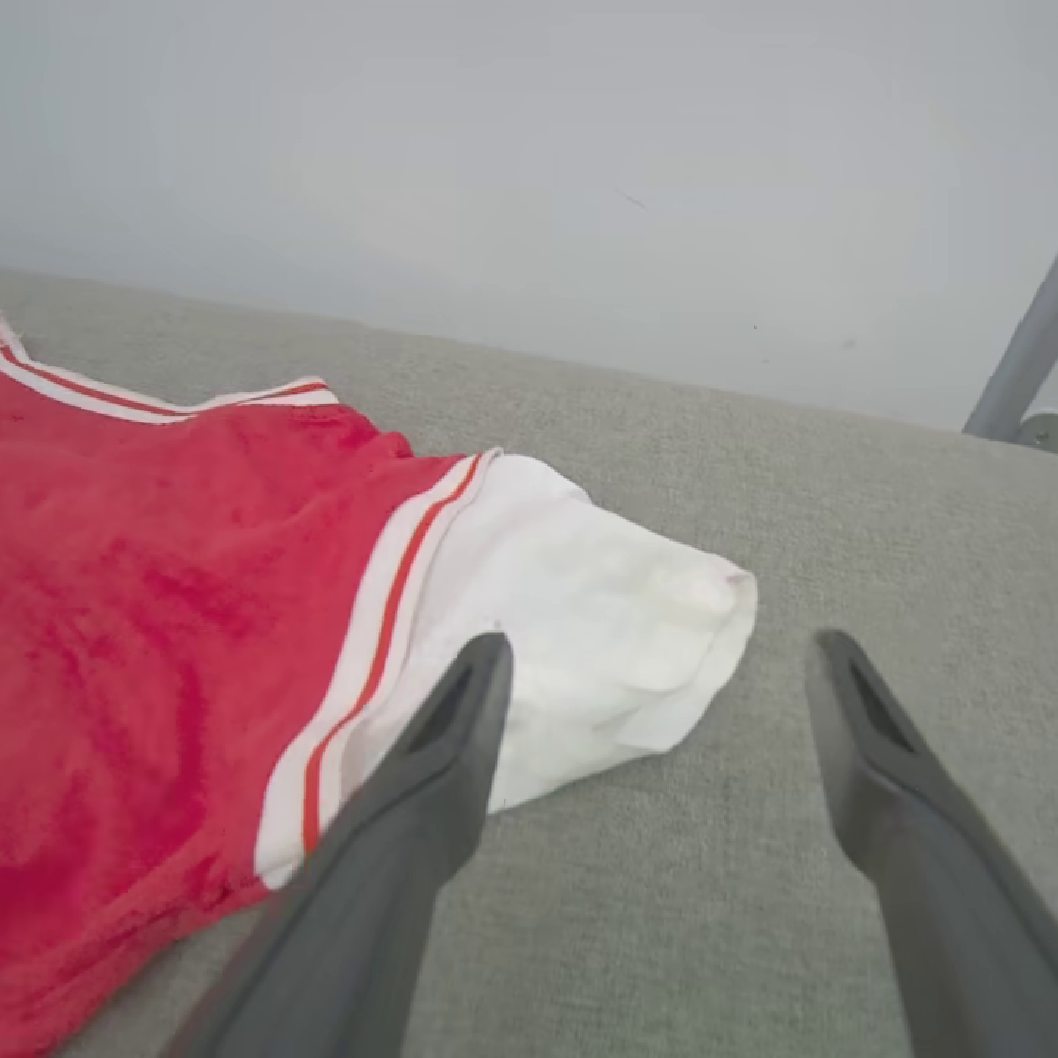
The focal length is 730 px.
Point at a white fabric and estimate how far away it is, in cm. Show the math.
Pixel: (622, 612)
Opposite edges: (419, 601), (685, 734)
Apparent size = √((685 - 419)² + (734 - 601)²) = 297 px
Physical size ≈ 8.8 cm
Depth = focal length × physical size / apparent size = 730 × 8.8 / 297 = 21.6 cm
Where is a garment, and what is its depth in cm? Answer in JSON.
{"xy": [93, 614], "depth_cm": 20.9}
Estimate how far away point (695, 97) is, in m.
0.39
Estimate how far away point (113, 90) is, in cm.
42.0
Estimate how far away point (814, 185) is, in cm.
42.1
